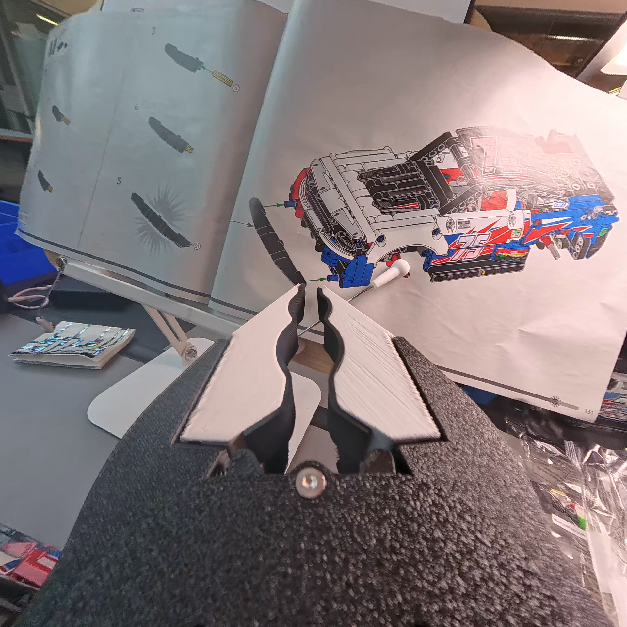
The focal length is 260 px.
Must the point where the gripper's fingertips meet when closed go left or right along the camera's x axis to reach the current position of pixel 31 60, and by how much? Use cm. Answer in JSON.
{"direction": "left", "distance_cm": 405.5}

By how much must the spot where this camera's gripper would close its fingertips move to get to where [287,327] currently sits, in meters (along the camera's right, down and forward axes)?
(-0.010, 0.020, -0.052)

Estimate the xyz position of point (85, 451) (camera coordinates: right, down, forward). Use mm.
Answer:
(-214, 129, 246)

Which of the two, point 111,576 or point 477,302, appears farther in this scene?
point 477,302

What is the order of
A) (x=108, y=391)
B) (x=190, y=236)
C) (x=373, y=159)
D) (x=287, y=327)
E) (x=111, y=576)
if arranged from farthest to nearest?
(x=108, y=391), (x=190, y=236), (x=373, y=159), (x=287, y=327), (x=111, y=576)

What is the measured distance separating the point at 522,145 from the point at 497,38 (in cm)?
5.8

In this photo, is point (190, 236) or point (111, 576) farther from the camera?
point (190, 236)

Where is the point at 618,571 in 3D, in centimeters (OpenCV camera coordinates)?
(22.2, 18.8, 19.1)

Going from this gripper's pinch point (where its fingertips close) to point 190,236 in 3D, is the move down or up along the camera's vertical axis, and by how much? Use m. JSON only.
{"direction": "up", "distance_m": 0.037}

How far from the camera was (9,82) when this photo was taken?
3.848m

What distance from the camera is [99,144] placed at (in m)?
0.203

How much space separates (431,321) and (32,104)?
6603 millimetres

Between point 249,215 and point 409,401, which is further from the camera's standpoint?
point 249,215

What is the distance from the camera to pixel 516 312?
0.162m

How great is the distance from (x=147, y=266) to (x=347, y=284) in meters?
0.142

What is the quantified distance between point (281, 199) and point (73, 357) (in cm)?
34.7

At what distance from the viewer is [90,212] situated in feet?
0.666

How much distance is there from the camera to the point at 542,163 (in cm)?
15.5

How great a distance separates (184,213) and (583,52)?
4.741 m

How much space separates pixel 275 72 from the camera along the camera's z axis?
0.157 metres

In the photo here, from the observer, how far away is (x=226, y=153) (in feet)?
0.556

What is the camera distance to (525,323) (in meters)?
0.162

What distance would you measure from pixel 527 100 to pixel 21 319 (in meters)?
0.616

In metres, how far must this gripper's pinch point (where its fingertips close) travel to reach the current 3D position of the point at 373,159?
0.083

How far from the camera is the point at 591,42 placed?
2587 millimetres

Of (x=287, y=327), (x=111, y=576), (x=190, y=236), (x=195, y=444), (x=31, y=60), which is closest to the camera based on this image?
(x=111, y=576)

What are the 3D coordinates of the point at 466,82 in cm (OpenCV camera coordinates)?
(8.6, -12.9, 14.7)
